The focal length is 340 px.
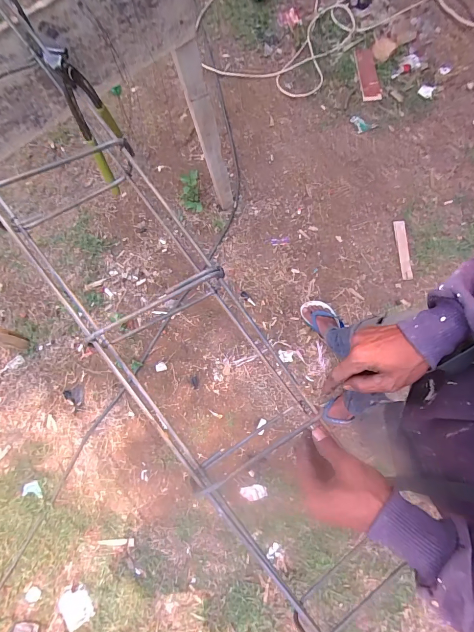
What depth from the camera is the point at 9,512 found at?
46.81 inches

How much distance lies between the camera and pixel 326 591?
3.550 feet

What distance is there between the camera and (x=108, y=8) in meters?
0.622

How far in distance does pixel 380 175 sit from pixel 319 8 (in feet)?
2.943

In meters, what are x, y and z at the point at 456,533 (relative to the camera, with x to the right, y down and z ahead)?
(0.202, 0.201, 0.297)

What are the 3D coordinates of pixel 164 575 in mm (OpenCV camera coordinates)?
(-251, 904, 1123)

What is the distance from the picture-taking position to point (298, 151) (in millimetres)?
1463

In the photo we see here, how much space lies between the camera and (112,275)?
1.366m

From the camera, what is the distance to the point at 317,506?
13.12 inches

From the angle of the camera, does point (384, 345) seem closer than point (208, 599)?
Yes

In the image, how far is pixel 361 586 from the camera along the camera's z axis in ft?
3.527

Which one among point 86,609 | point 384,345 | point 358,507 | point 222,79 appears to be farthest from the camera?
point 222,79

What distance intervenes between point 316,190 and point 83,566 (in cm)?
165.6

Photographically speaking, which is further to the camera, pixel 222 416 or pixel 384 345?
pixel 222 416

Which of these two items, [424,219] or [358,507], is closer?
[358,507]

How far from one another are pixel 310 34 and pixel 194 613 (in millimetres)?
2414

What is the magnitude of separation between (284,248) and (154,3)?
0.841 m

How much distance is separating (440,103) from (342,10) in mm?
644

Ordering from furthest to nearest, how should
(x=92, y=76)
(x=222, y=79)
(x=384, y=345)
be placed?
(x=222, y=79), (x=92, y=76), (x=384, y=345)

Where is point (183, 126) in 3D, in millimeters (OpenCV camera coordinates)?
(-232, -821, 1524)

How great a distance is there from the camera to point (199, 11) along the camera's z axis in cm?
178.3

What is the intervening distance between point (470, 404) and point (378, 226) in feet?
3.780

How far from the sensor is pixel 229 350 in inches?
49.72
